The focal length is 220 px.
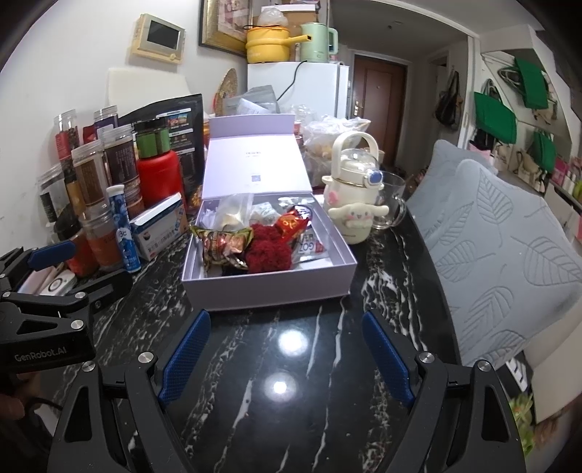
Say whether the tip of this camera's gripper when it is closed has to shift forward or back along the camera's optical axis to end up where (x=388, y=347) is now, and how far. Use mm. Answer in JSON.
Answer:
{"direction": "back", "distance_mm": 47}

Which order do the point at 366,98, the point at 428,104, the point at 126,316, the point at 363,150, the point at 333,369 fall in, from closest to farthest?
the point at 333,369 < the point at 126,316 < the point at 363,150 < the point at 428,104 < the point at 366,98

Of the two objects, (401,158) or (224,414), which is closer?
(224,414)

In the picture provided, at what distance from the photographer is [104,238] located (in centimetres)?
28.9

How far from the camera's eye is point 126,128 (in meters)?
0.268

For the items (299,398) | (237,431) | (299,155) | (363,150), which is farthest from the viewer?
(299,155)

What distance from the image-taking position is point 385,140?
10.856 feet

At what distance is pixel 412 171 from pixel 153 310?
3490 mm

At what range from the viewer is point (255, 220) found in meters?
0.382

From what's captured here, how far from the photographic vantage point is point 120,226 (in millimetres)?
289

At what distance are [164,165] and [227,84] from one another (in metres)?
0.501

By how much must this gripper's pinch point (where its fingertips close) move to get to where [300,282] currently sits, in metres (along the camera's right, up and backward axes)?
(0.017, -0.006, -0.148)

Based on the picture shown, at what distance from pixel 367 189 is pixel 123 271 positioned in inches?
13.22

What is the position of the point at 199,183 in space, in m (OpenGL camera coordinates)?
(-0.220, 0.164, -0.525)

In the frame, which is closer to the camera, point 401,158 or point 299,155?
point 299,155

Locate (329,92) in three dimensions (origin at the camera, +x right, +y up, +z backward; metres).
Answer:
(0.211, 0.753, -0.883)

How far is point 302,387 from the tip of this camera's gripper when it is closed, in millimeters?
135

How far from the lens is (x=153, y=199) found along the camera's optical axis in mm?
387

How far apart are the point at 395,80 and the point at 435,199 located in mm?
3413

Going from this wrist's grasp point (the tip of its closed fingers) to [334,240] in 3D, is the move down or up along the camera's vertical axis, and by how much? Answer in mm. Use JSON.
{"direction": "up", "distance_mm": 49}

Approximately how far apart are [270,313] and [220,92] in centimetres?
72.1

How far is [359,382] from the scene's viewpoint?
0.207 m

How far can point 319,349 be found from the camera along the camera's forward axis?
24.3cm

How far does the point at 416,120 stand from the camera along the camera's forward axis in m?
2.501

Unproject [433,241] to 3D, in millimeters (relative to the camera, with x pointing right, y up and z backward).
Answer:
(375, 19, -485)

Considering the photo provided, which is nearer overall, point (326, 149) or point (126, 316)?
point (126, 316)

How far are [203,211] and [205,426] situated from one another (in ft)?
1.171
